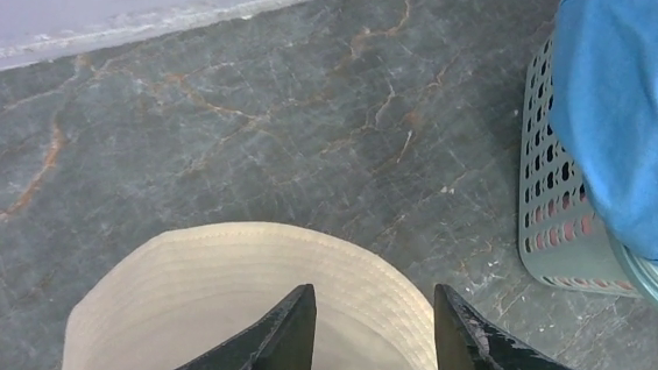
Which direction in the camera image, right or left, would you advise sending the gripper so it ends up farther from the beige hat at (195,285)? Right.
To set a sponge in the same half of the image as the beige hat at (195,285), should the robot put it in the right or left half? Left.
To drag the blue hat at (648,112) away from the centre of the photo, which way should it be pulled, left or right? Right.
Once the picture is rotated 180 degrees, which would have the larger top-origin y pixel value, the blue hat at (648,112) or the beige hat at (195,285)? The blue hat.
